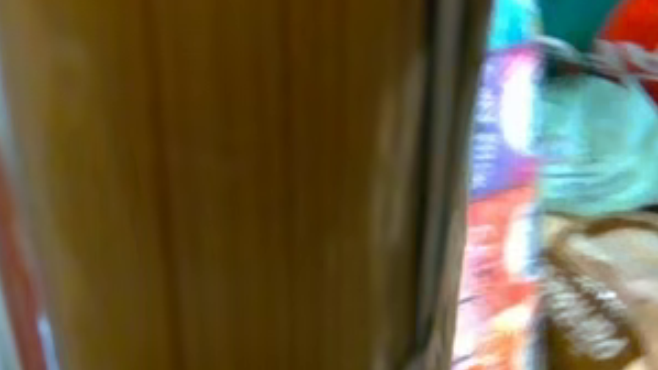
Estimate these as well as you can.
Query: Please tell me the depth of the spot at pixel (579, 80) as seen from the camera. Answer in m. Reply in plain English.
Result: In this image, the depth of the spot at pixel (579, 80) is roughly 0.280 m.
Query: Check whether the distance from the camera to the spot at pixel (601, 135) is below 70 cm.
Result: Yes.
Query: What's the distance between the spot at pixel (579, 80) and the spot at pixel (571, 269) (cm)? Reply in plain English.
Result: The spot at pixel (571, 269) lies at a distance from the spot at pixel (579, 80) of about 8.1 cm.
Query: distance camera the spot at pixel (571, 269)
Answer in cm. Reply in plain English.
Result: The camera sees the spot at pixel (571, 269) at a depth of 30.9 cm.
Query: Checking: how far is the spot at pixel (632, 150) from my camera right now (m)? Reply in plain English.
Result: From where the picture was taken, the spot at pixel (632, 150) is about 0.281 m away.
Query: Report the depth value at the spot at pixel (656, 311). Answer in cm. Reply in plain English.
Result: The estimated depth of the spot at pixel (656, 311) from the camera is 29.9 cm.
